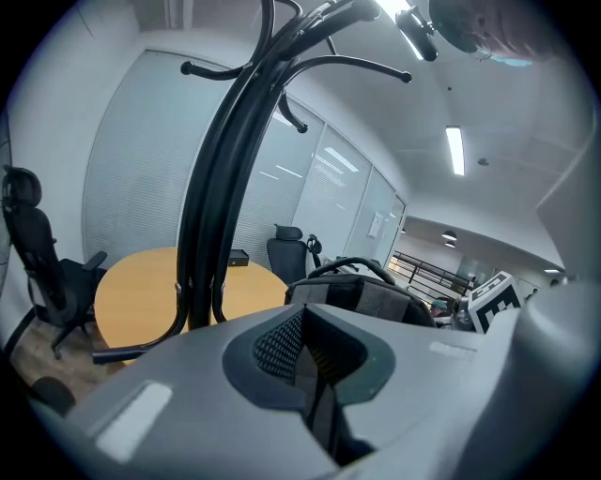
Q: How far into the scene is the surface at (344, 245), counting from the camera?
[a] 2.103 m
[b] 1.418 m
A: [a]
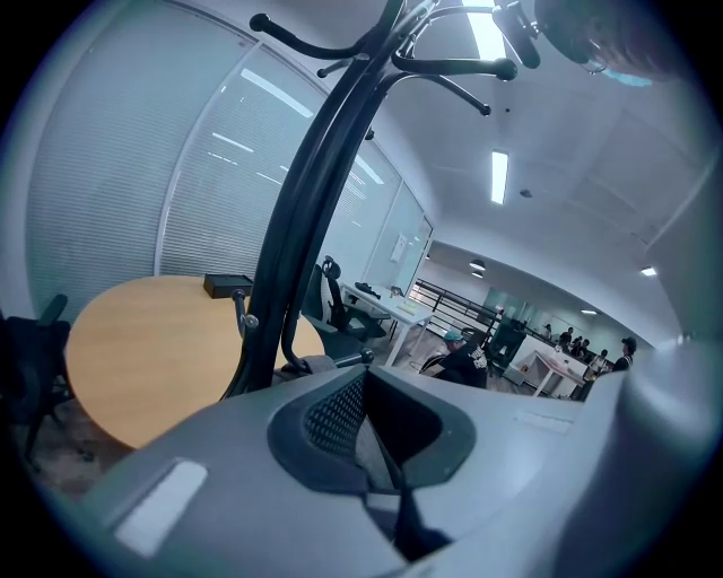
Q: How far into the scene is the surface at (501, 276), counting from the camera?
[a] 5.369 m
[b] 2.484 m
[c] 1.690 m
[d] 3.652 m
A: [d]
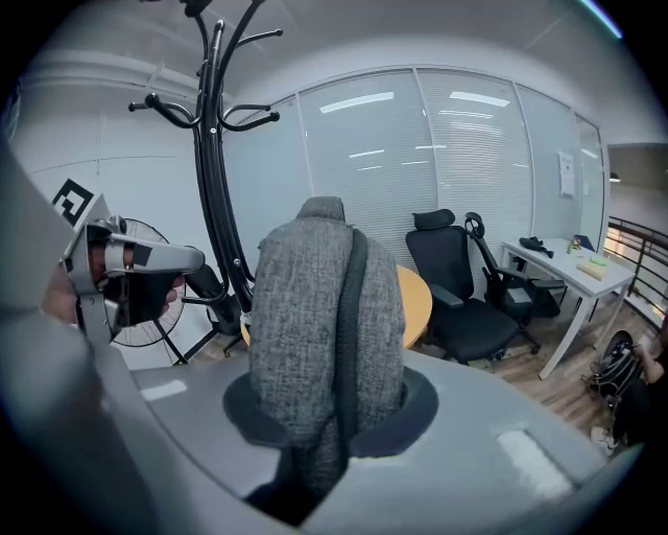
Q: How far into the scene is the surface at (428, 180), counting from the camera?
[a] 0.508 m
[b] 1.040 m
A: [b]
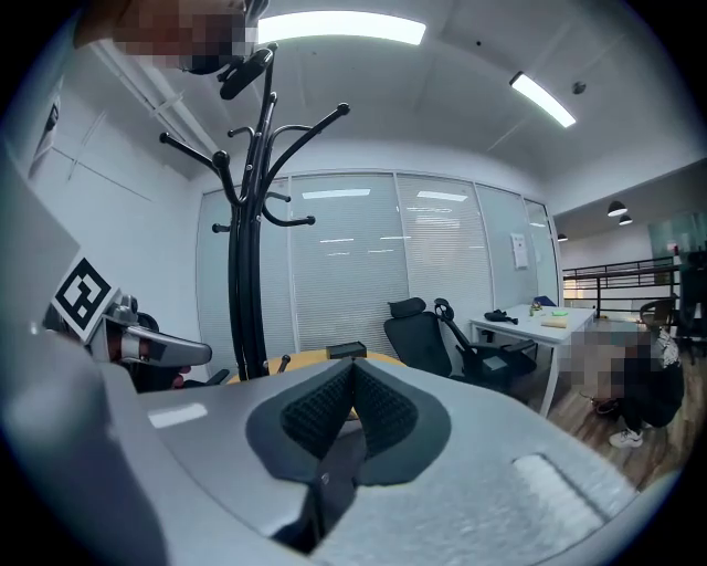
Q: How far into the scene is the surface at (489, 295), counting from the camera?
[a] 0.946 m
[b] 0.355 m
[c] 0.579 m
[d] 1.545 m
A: [d]
